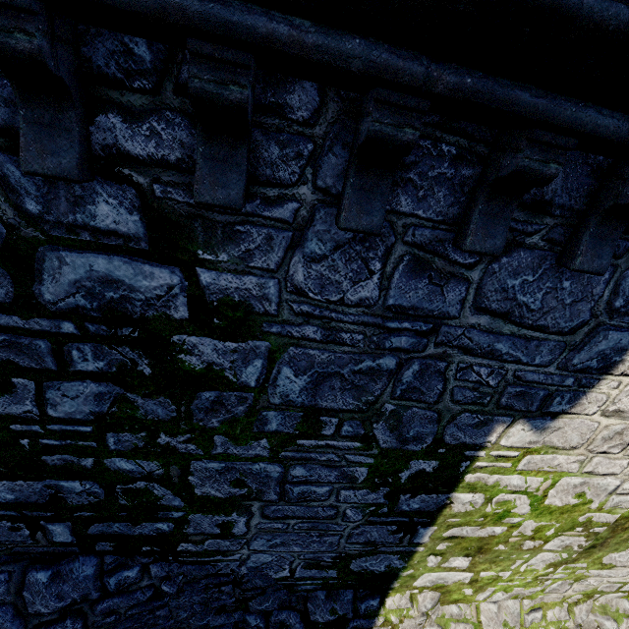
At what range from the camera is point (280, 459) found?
369 centimetres

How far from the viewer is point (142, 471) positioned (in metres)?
3.57

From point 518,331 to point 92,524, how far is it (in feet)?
17.9

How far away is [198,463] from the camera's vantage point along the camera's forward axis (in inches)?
141

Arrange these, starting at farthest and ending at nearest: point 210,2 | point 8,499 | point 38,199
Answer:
point 8,499 → point 38,199 → point 210,2

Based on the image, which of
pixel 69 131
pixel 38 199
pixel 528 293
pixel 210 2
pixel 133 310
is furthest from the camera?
pixel 528 293

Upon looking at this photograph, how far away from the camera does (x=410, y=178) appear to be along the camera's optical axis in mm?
2320

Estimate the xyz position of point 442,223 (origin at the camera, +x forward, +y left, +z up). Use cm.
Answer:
(251, -102, 72)

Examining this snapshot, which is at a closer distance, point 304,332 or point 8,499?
point 304,332

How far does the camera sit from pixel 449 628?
20.3 feet

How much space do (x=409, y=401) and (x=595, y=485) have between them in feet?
11.9

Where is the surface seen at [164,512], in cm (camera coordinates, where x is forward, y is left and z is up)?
(397, 189, -250)

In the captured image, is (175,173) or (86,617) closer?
(175,173)

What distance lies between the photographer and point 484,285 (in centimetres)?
281

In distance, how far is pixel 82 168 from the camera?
1975 mm

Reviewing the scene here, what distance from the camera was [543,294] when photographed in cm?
292

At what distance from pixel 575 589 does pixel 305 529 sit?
21.0ft

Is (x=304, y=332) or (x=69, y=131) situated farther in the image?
(x=304, y=332)

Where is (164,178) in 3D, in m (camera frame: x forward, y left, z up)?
(2.17, 1.04, 0.94)

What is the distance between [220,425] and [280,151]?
2686 mm

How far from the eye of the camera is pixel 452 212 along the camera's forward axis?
8.11ft

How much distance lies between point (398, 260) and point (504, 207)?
2.79 feet

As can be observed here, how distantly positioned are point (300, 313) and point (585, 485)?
5.09 metres
